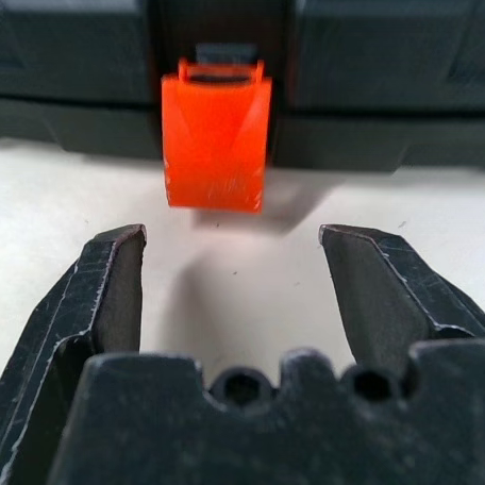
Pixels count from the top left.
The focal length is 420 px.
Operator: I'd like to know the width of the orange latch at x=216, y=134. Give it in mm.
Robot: My estimate is 25 millimetres.
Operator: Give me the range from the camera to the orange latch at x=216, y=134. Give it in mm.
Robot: 98 millimetres or so.
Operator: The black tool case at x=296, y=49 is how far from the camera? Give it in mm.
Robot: That's 94 millimetres.
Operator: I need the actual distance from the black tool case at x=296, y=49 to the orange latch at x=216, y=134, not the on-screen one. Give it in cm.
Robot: They're about 2.6 centimetres apart.
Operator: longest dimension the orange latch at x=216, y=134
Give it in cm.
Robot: My estimate is 3.5 centimetres.
